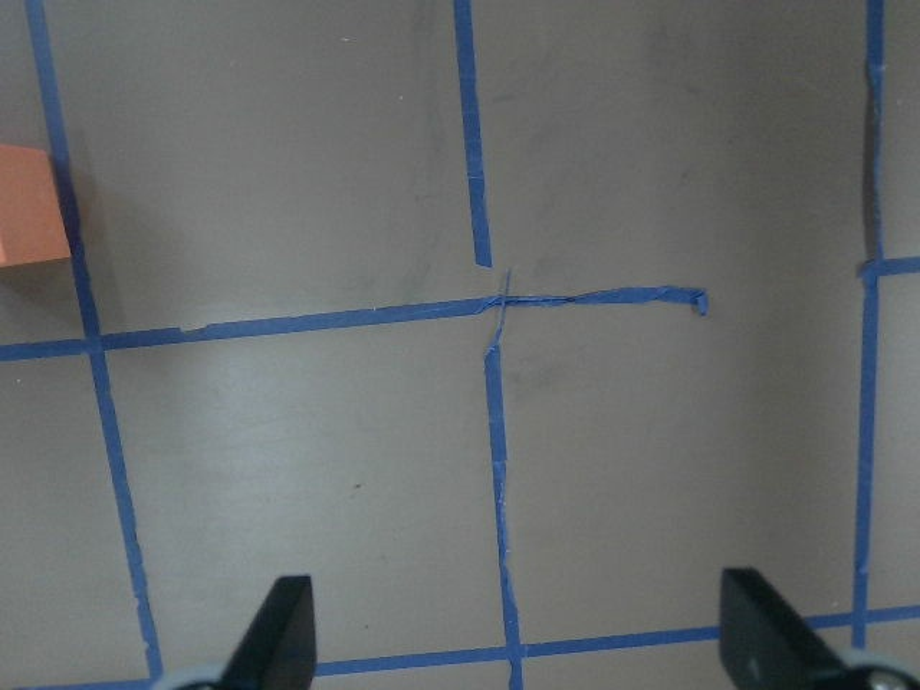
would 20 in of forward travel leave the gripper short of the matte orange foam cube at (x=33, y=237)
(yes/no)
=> No
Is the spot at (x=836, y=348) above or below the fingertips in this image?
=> Above
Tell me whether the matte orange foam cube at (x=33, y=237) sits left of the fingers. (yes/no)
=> Yes
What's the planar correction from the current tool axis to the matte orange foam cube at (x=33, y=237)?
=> Left: 9.9 in, up: 3.8 in
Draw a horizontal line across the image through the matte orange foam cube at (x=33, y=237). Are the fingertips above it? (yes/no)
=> No
